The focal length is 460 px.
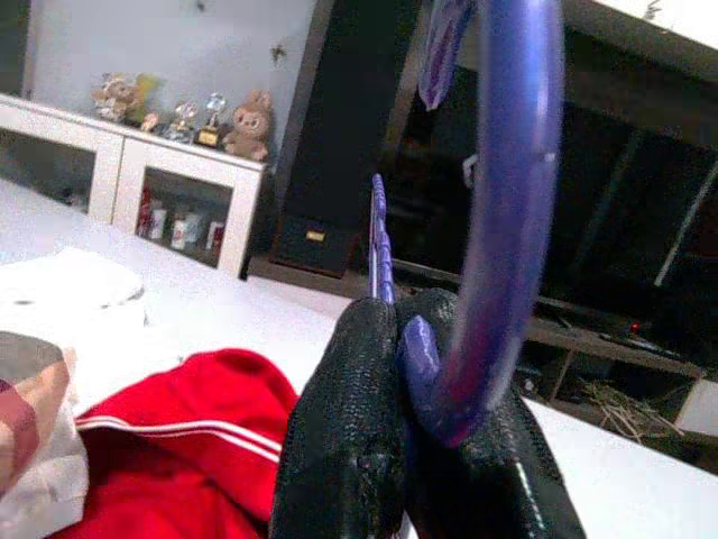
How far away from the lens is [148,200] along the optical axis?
133.3cm

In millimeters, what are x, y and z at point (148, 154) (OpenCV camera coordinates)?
(-583, -300, 1254)

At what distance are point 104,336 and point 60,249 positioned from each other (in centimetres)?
34.8

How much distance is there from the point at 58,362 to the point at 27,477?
56 mm

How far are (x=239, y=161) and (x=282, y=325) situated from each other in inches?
31.15

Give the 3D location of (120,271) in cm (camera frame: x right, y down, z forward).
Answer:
(-32.5, 1.2, 61.6)

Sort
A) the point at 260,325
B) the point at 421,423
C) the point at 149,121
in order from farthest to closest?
the point at 149,121, the point at 260,325, the point at 421,423

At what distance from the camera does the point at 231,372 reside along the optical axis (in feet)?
1.018

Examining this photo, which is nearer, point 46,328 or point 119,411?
point 119,411

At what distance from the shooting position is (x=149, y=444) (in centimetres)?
25.2

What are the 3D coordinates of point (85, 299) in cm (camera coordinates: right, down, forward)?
(-30.2, 4.1, 49.9)

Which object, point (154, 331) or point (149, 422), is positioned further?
point (154, 331)

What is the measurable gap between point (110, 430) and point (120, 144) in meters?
1.192

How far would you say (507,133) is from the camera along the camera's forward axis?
6.1 cm

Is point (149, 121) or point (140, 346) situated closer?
point (140, 346)

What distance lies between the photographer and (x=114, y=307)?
520mm

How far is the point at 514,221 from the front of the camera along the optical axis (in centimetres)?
6.1

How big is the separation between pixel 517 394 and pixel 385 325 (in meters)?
0.023

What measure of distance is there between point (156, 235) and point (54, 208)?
1.537 ft

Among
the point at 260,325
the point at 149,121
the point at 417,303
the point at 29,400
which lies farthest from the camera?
the point at 149,121

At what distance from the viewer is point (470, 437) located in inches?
2.37

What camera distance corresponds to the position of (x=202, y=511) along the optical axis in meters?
0.234

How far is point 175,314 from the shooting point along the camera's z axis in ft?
1.874
